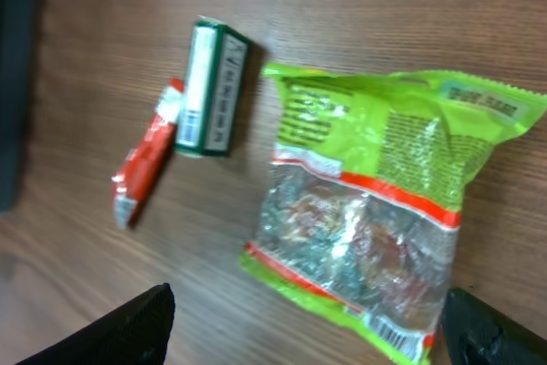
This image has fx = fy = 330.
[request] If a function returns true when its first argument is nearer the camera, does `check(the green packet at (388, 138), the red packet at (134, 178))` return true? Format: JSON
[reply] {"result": "yes"}
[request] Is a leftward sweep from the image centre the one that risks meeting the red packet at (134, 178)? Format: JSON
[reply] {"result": "yes"}
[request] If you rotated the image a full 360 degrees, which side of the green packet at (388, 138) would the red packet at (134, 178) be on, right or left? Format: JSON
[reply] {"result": "left"}
